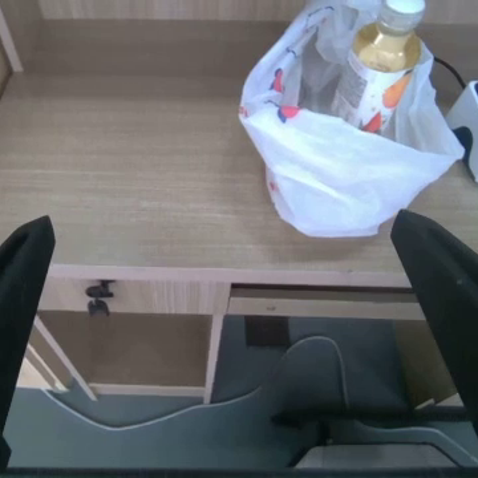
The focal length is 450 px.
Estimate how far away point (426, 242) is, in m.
0.113
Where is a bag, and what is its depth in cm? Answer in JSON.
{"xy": [347, 174], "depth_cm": 42.3}
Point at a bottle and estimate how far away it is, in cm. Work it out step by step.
Position in the image: (385, 52)
Edges: (352, 48), (411, 72)
Size in pixels = √((411 − 352)² + (72 − 48)²) = 64 px
Real size ≈ 6.4 cm
Distance from the camera = focal length × real size / size in pixels = 450 × 6.4 / 64 = 45.0 cm
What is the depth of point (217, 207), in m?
0.504
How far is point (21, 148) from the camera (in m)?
0.556
